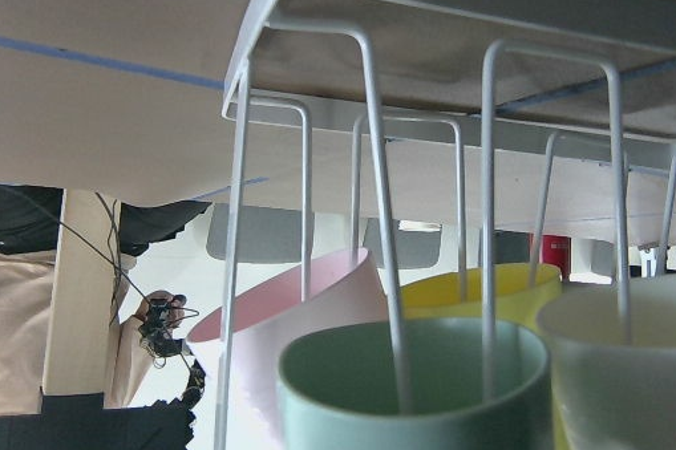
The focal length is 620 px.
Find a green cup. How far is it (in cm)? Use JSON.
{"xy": [347, 434], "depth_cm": 12.1}
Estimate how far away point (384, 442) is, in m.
0.12
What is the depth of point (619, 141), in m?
0.18
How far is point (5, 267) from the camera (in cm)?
147.7
